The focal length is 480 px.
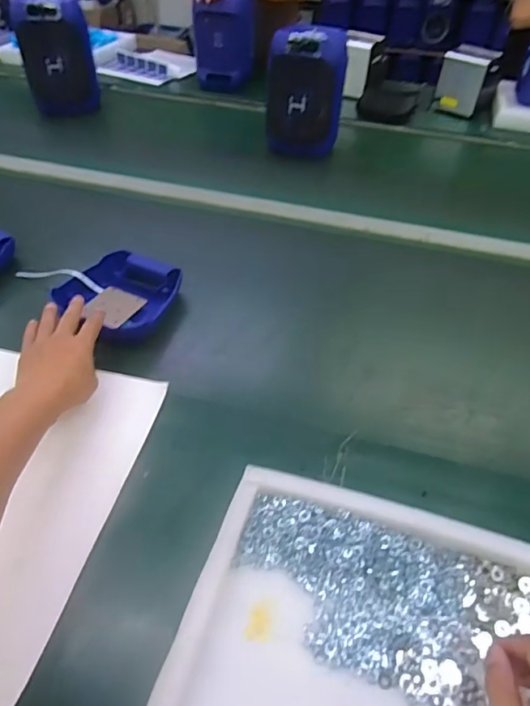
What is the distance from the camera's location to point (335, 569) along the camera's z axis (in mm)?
473

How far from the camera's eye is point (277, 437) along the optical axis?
23.88 inches

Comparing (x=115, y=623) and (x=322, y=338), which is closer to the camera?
(x=115, y=623)

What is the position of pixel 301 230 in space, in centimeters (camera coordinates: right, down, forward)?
(7.4, -24.6, 96.4)

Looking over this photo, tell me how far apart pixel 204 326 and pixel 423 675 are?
1.744 ft

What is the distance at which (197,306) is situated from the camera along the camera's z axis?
2.704 ft

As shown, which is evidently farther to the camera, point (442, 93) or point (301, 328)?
point (442, 93)

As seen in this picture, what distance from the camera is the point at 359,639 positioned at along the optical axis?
1.430 feet

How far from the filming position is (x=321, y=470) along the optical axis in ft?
1.888

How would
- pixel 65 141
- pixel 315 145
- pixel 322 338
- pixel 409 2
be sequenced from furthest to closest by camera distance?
pixel 409 2
pixel 65 141
pixel 315 145
pixel 322 338

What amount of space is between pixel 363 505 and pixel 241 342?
12.89 inches

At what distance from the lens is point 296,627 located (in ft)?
1.451

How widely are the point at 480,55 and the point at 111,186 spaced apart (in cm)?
100.6

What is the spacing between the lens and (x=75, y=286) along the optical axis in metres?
0.751

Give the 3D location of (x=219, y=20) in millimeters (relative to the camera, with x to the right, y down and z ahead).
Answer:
(-124, -901, 1304)

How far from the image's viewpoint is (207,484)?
554 millimetres

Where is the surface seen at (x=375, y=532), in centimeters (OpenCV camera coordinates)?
(11.3, 18.4, 49.3)

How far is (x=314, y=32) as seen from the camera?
101.6 centimetres

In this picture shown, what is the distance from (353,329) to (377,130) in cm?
74.3

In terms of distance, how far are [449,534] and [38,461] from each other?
450 mm

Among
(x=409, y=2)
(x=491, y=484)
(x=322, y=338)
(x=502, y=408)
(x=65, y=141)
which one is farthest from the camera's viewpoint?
(x=409, y=2)

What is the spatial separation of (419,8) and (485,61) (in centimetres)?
146.6

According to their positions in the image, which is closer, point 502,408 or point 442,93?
point 502,408
